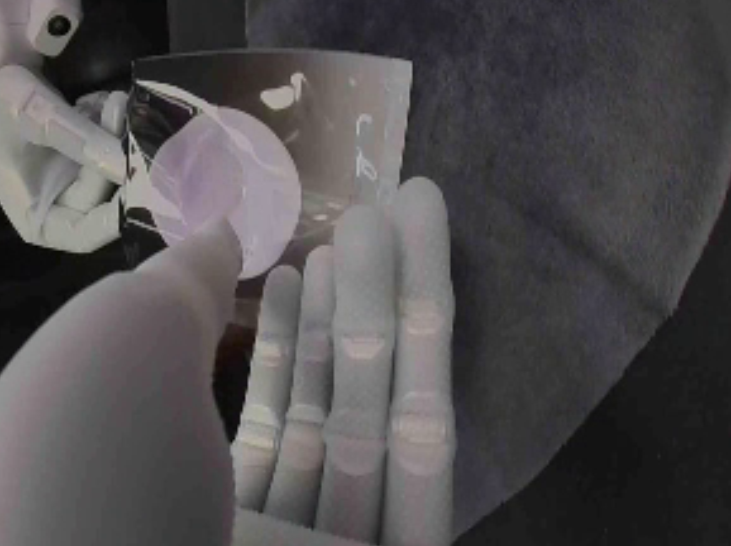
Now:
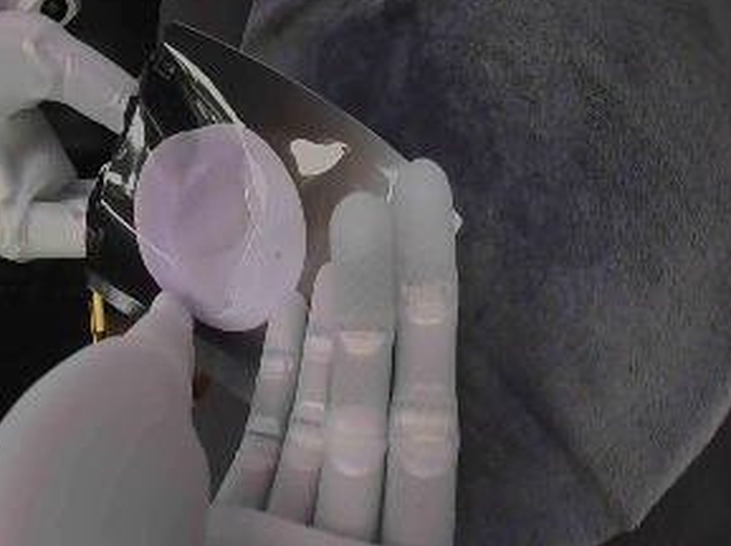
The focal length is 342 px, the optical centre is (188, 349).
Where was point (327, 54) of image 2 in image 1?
out of view
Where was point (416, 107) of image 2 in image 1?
[403, 1]
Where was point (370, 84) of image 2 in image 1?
out of view
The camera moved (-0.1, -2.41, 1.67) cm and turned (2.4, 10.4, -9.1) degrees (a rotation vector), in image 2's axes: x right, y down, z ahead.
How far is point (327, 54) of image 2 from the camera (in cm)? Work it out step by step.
Match in image 1: out of view, so can't triangulate
Estimated depth: about 15.1 cm
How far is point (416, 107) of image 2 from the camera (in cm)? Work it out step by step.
Match in image 1: (403, 1)
Lens distortion: too large to triangulate
Estimated depth: about 10.7 cm
